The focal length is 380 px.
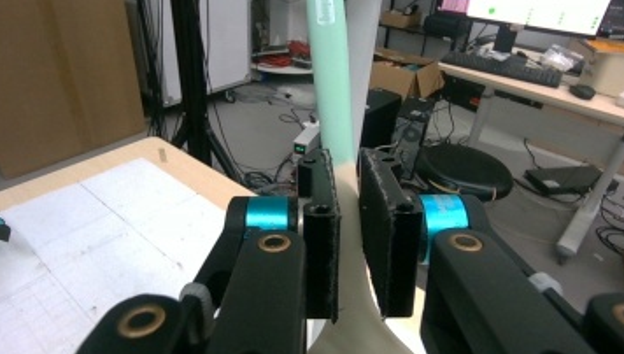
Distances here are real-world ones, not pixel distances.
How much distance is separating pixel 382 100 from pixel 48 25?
1601 mm

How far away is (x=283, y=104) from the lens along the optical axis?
109.91 inches

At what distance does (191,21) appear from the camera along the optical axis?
54.55 inches

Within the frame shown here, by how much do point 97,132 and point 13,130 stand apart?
38.8cm

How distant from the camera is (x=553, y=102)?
4.302ft

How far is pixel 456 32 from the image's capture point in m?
2.759

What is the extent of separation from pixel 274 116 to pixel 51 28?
133.4 cm

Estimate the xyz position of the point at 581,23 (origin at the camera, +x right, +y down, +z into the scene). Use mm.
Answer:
(1009, -576, 1419)

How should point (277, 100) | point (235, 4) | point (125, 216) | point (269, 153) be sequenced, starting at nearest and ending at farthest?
1. point (125, 216)
2. point (269, 153)
3. point (235, 4)
4. point (277, 100)

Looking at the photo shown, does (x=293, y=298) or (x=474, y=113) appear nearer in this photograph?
(x=293, y=298)

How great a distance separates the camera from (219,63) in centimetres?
263.5

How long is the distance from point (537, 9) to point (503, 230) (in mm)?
931

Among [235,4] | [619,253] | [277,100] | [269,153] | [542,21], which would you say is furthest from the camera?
[277,100]

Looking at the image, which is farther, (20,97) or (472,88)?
(472,88)

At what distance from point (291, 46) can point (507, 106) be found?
1871 mm

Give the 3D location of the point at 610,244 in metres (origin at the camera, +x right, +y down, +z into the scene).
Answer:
(1.312, 0.296, 1.688)

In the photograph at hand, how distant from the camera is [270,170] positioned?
2.025 meters

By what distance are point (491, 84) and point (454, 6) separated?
0.459 metres

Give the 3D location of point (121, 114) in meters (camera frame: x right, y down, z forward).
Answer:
(-1.068, -0.350, 2.108)

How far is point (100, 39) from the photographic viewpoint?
1859 mm

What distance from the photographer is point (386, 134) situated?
1.979m

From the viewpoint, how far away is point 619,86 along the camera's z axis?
1335mm

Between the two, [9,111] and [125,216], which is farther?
[9,111]
